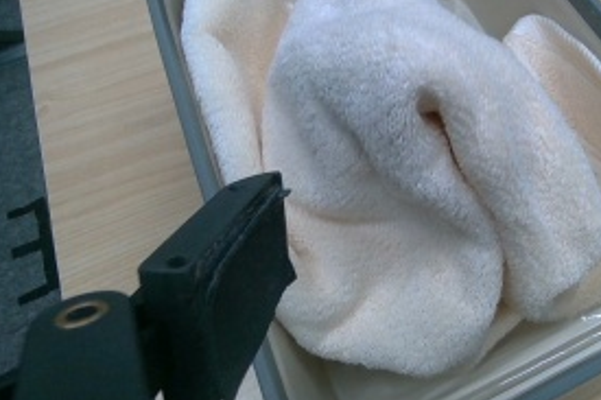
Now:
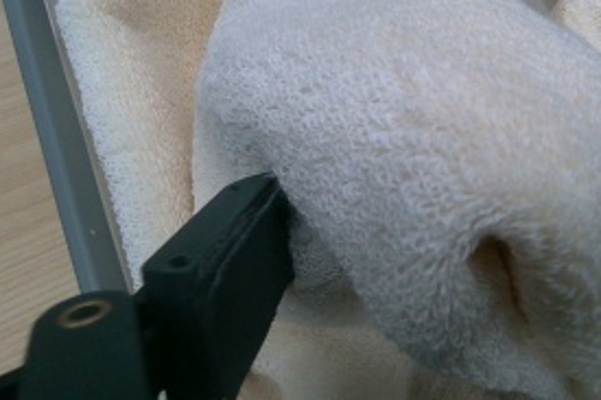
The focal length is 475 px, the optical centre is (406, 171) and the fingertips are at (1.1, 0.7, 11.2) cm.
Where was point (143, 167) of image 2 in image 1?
[234, 120]
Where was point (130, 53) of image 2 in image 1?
[224, 58]
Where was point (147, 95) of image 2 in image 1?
[235, 82]
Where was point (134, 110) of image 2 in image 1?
[227, 89]
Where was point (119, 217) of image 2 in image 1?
[217, 148]
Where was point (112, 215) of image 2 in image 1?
[212, 149]
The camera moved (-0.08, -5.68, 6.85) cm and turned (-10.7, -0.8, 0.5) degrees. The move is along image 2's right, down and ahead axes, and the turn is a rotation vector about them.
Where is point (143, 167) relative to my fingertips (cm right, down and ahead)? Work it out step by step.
Same point in image 1: (234, 120)
Lens distortion: small
With the camera's turn undone = (234, 120) rotated by (10.7, 0.8, -0.5) degrees = (234, 29)
Parallax in y = 29 - 167 = -138 px
Pixels from centre = 29 - 171 = -142 px
Depth = (focal length × move down - pixels from centre × move ahead) / parallax = (475 × (-5.68) - (-142) × 6.85) / (-138) = (-2698 - (-972.7)) / (-138) = -1725.3 / (-138) = 12.5 cm
Right of the camera = (x - centre x) × depth / focal length = (143 - 406) × 12.5 / 475 = -6.9 cm
Down from the camera = (y - centre y) × depth / focal length = (167 - 171) × 12.5 / 475 = -0.1 cm
Offset = (right, down, depth) - fingertips = (-6.9, -0.1, 12.5) - (1.1, 0.7, 11.2) = (-8.0, -0.8, 1.3) cm
Would closing now pinch that exact spot? no
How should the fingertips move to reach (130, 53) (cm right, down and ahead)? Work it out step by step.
Same point in image 1: (224, 58)
Lens distortion: small
With the camera's turn undone = (224, 58) rotated by (10.7, 0.8, -0.5) degrees = (219, -39)
Parallax in y = -39 - 53 = -92 px
Pixels from centre = -39 - 171 = -210 px
Depth = (focal length × move down - pixels from centre × move ahead) / parallax = (475 × (-5.68) - (-210) × 6.85) / (-92) = (-2698 - (-1438.5)) / (-92) = -1259.5 / (-92) = 13.7 cm
Right of the camera = (x - centre x) × depth / focal length = (130 - 406) × 13.7 / 475 = -8.0 cm
Down from the camera = (y - centre y) × depth / focal length = (53 - 171) × 13.7 / 475 = -3.4 cm
Offset = (right, down, depth) - fingertips = (-8.0, -3.4, 13.7) - (1.1, 0.7, 11.2) = (-9.1, -4.1, 2.5) cm
Would closing now pinch that exact spot? no
